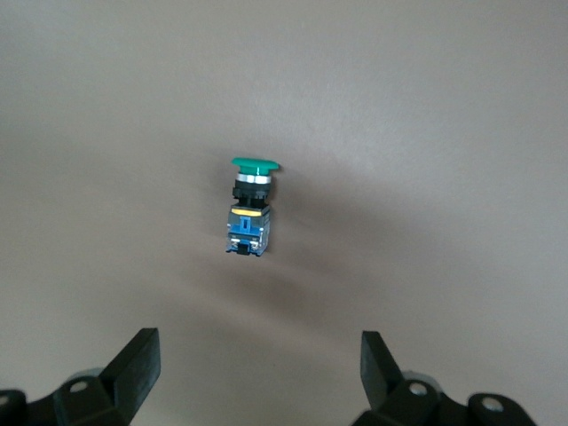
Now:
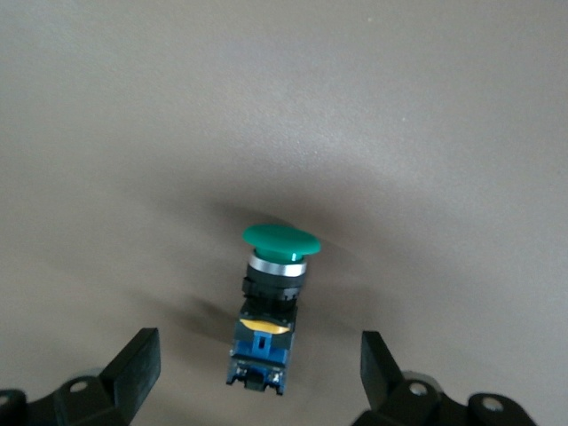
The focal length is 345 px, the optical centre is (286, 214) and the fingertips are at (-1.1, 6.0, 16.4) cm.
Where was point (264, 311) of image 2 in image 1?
[245, 205]
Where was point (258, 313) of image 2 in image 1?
[242, 206]
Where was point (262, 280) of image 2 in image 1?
[243, 186]
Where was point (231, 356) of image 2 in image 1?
[227, 234]
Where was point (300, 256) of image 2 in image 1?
[266, 171]
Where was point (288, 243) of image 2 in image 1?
[258, 163]
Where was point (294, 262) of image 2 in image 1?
[261, 174]
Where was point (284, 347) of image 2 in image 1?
[259, 226]
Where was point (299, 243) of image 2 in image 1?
[265, 163]
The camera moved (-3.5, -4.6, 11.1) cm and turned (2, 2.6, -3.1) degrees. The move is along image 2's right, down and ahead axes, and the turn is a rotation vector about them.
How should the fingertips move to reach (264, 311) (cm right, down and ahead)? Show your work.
Match in image 1: (245, 205)
Lens distortion: small
Without the rotation = (245, 205) rotated by (-2, -2.6, 3.1) degrees = (229, 214)
Parallax in y = 214 - 311 = -97 px
Pixels from centre = 214 - 214 = 0 px
Depth = (focal length · move down - pixels from centre · move ahead) / parallax = (345 · (-4.6) - 0 · 11.1) / (-97) = (-1587 - 0) / (-97) = -1587 / (-97) = 16.4 cm
Right of the camera = (x - centre x) · depth / focal length = (264 - 286) · 16.4 / 345 = -1.0 cm
Down from the camera = (y - centre y) · depth / focal length = (311 - 214) · 16.4 / 345 = 4.6 cm
From the fingertips = (right, down, depth) - fingertips = (-1.0, 4.6, 16.4) - (-1.1, 6.0, 16.4) = (0.1, -1.4, 0.0) cm
Between the fingers? maybe
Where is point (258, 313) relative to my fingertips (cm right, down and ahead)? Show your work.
Match in image 1: (242, 206)
Lens distortion: small
Without the rotation = (242, 206) rotated by (-2, -2.6, 3.1) degrees = (226, 215)
Parallax in y = 215 - 313 = -98 px
Pixels from centre = 215 - 214 = 1 px
Depth = (focal length · move down - pixels from centre · move ahead) / parallax = (345 · (-4.6) - 1 · 11.1) / (-98) = (-1587 - 11.1) / (-98) = -1598.1 / (-98) = 16.3 cm
Right of the camera = (x - centre x) · depth / focal length = (258 - 286) · 16.3 / 345 = -1.3 cm
Down from the camera = (y - centre y) · depth / focal length = (313 - 214) · 16.3 / 345 = 4.7 cm
From the fingertips = (right, down, depth) - fingertips = (-1.3, 4.7, 16.3) - (-1.1, 6.0, 16.4) = (-0.2, -1.3, -0.1) cm
Between the fingers? maybe
